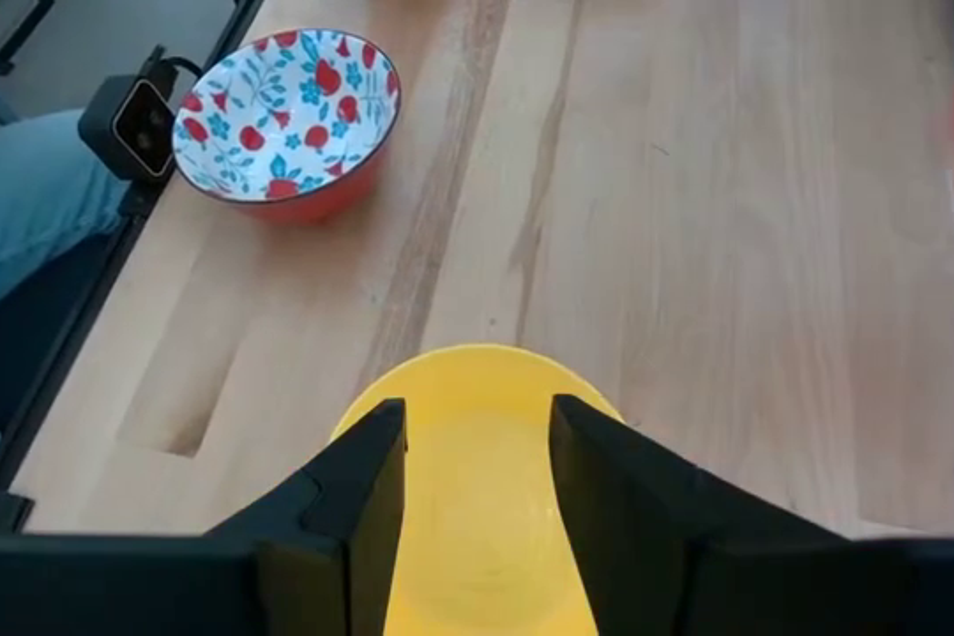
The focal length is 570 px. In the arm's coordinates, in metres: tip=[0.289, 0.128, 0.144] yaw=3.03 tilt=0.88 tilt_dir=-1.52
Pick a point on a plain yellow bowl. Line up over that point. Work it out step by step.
Plain yellow bowl: at (469, 477)
Where the gripper would land: (509, 534)
Gap right in the image ≈ -0.016 m
Gap up in the image ≈ 0.022 m
Image right, in the arm's axes = (cos(yaw), sin(yaw)) = (cos(3.03), sin(3.03)) = (-0.994, 0.111)
Image up, in the arm's axes = (-sin(yaw), cos(yaw)) = (-0.111, -0.994)
Move = gap right × image right + gap up × image up = -0.016 × (-0.994, 0.111) + 0.022 × (-0.111, -0.994) = (0.013, -0.024) m
Goal = tip + move = (0.289, 0.128) + (0.013, -0.024) = (0.302, 0.104) m
Distance to move = √(0.013² + (-0.024)²) = 0.027 m
Lined up before moving (within 0.02 m)? 0.027 ≥ 0.02, so no
